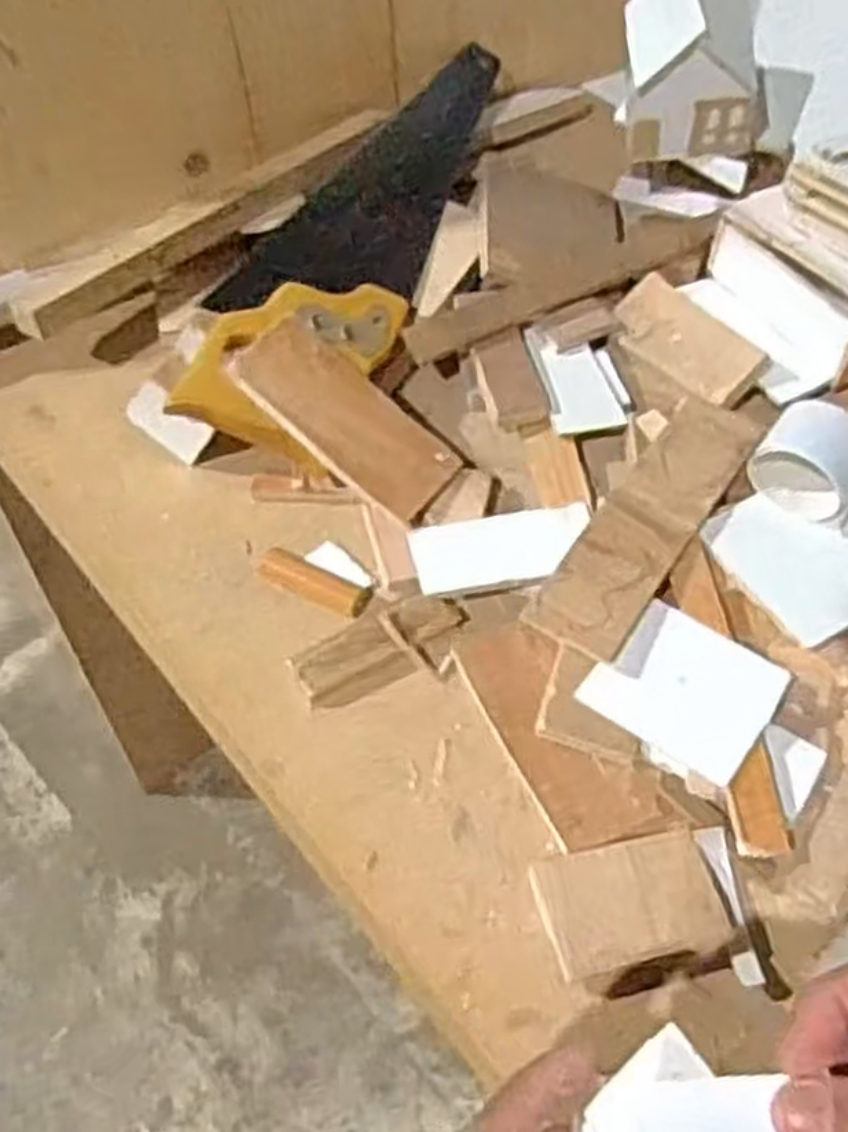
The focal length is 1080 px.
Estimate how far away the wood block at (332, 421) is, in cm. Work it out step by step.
Edge pixels: (255, 340), (434, 501)
Actual size ≈ 13.8 cm
Size in the image = √((434 - 255)² + (501 - 340)²) = 241 px
Distance from the camera = focal length × actual size / size in the image = 1080 × 13.8 / 241 = 61.8 cm
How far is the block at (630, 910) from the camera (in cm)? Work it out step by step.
Edge pixels: (546, 935), (711, 872)
Actual size ≈ 8.0 cm
Size in the image = √((711 - 546)² + (935 - 872)²) = 177 px
Distance from the camera = focal length × actual size / size in the image = 1080 × 8.0 / 177 = 48.8 cm
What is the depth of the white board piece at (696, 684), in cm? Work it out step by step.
Edge pixels: (591, 670), (739, 770)
Actual size ≈ 8.9 cm
Size in the image = √((739 - 591)² + (770 - 670)²) = 179 px
Distance from the camera = focal length × actual size / size in the image = 1080 × 8.9 / 179 = 53.7 cm
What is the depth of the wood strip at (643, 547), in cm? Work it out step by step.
Edge pixels: (726, 409), (560, 644)
Actual size ≈ 15.9 cm
Size in the image = √((726 - 560)² + (644 - 409)²) = 288 px
Distance from the camera = focal length × actual size / size in the image = 1080 × 15.9 / 288 = 59.6 cm
